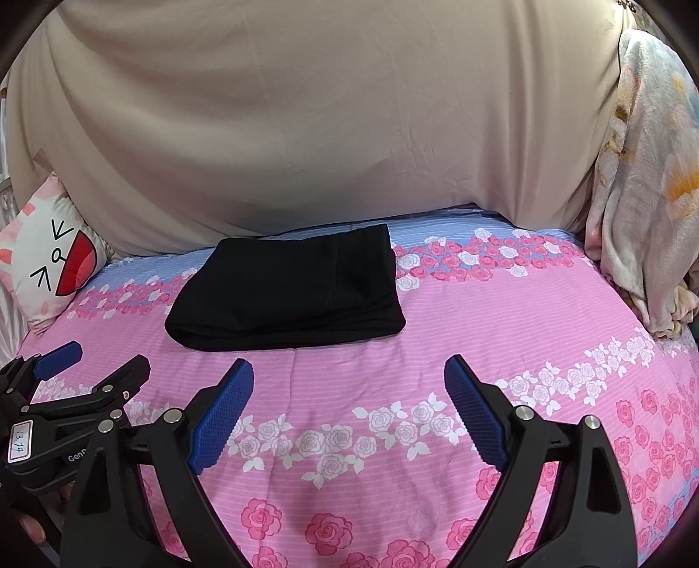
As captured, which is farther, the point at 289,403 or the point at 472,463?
the point at 289,403

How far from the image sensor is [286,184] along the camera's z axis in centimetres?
39.1

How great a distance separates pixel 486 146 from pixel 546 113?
5.41 inches

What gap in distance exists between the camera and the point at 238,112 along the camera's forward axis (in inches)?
11.90

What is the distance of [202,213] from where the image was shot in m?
0.44

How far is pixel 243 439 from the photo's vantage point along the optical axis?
0.675 ft

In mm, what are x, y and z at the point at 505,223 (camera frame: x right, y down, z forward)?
(315, -126, 476)

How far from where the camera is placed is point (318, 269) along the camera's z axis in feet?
1.11

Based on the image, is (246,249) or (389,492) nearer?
(389,492)

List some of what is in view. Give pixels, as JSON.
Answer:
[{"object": "pale floral blanket", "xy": [647, 184]}]

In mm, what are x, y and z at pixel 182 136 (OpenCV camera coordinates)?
(-261, -229, 308)

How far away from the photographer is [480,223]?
48.1cm

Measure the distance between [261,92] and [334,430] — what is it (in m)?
0.41

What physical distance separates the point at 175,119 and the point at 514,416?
493 mm

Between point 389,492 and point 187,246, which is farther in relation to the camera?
point 187,246

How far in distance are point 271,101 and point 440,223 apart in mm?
365

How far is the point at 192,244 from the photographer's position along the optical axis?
0.51m

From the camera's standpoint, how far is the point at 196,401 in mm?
79
